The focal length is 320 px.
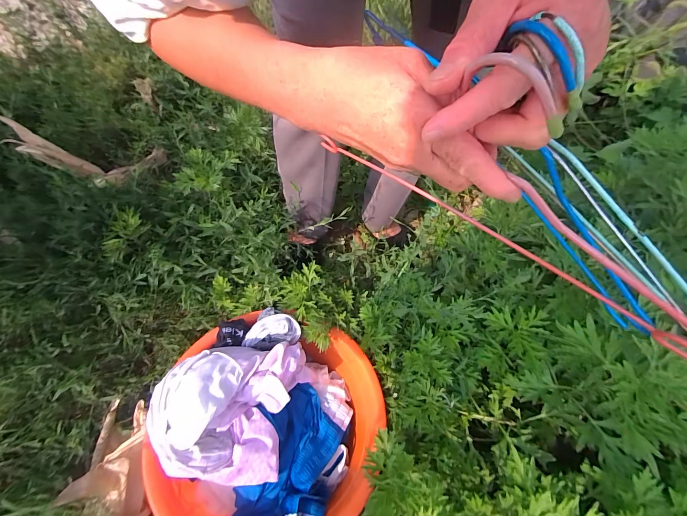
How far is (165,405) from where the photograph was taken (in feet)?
1.411

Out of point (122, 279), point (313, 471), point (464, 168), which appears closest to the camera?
point (464, 168)

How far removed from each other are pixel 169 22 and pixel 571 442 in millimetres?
714

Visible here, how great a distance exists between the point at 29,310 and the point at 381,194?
66.8cm

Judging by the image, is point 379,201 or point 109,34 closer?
point 379,201

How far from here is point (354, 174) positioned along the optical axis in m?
0.814

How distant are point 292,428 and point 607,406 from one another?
437 millimetres

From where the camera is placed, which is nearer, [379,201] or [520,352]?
[520,352]

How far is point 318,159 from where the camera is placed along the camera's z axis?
50.1cm

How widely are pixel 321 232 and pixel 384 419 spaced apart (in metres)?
0.413

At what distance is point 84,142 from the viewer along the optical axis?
75.8 centimetres

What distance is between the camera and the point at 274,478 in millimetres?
448

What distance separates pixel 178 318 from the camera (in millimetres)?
636

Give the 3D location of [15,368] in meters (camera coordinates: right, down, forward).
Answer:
(-0.530, 0.178, 0.510)

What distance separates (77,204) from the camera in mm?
584

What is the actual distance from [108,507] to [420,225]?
2.693 feet

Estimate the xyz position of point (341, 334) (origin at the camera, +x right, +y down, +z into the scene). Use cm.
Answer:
(-0.4, 13.8, 57.2)

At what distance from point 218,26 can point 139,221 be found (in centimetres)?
48.0

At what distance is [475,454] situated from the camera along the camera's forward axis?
1.527 ft

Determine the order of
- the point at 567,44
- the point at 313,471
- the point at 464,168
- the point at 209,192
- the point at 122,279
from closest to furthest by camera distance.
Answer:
the point at 567,44
the point at 464,168
the point at 313,471
the point at 122,279
the point at 209,192

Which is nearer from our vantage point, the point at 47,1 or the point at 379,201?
the point at 379,201

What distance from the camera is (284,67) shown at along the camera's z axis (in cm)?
21.5

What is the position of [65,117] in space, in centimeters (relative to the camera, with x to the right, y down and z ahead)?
(-65.8, -33.1, 74.6)
